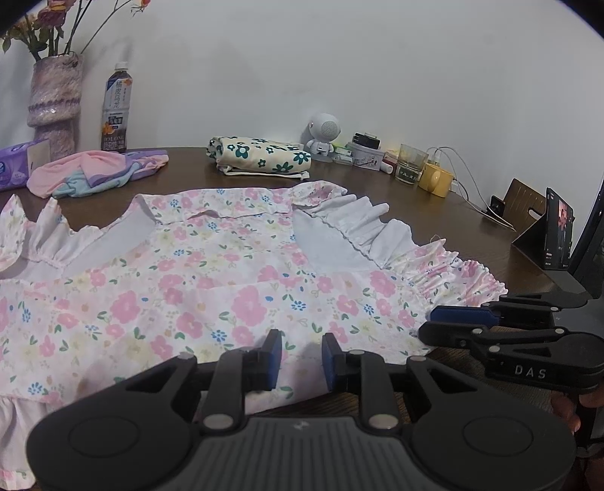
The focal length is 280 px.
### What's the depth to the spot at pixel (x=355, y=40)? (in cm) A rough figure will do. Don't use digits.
fifty-nine centimetres

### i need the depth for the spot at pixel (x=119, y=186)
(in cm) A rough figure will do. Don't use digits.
thirty-two centimetres

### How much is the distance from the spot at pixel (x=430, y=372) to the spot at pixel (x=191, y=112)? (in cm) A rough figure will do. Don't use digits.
seventy-one centimetres

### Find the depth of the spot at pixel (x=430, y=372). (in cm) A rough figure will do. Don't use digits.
eight centimetres

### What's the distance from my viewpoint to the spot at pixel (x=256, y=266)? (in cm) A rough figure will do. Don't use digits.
twenty-three centimetres

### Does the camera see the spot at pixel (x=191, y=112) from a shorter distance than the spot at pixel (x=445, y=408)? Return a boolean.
false

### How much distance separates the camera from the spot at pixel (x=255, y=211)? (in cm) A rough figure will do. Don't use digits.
thirty-two centimetres

